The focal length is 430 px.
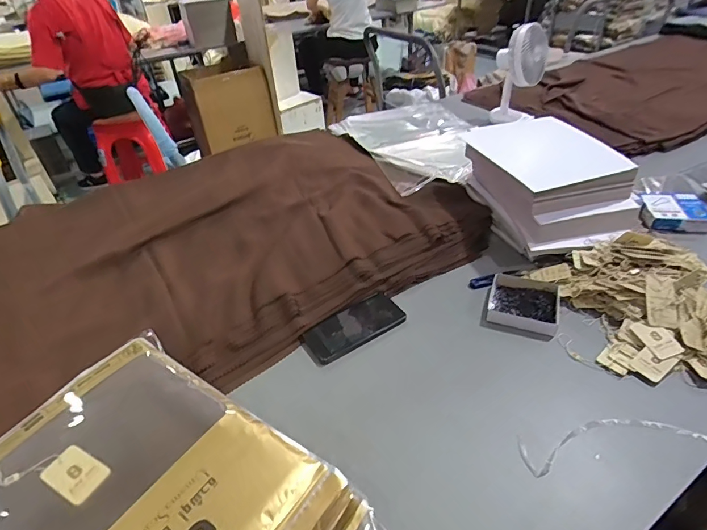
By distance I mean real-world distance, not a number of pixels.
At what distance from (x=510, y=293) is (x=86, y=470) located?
641 mm

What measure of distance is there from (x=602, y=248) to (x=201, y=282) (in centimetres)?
70.0

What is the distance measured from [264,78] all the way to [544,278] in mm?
2315

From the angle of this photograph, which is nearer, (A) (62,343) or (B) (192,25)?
(A) (62,343)

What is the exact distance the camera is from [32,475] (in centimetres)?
44.2

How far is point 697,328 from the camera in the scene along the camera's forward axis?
624 mm

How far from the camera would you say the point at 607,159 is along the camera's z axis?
832mm

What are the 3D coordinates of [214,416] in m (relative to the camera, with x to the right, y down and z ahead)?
(-0.159, 0.174, 0.489)

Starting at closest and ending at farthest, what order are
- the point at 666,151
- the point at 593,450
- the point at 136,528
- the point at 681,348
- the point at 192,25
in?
the point at 136,528, the point at 593,450, the point at 681,348, the point at 666,151, the point at 192,25

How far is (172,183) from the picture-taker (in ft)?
3.43

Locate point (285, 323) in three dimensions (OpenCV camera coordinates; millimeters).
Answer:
(-108, 94, 684)

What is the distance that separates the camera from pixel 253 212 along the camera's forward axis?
35.18 inches

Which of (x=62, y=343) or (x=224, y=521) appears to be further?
(x=62, y=343)

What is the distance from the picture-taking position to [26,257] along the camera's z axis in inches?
31.66

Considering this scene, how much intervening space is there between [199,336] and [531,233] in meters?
0.59

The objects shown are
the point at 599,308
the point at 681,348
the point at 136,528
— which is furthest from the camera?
the point at 599,308

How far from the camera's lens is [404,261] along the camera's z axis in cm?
77.9

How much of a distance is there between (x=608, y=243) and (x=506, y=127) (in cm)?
45.1

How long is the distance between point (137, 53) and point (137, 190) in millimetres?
1708

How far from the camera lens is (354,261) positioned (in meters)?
0.76

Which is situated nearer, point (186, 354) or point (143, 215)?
point (186, 354)

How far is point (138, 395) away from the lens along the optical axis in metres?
0.50

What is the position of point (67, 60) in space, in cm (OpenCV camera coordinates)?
(-139.0, -99.5, 207.5)
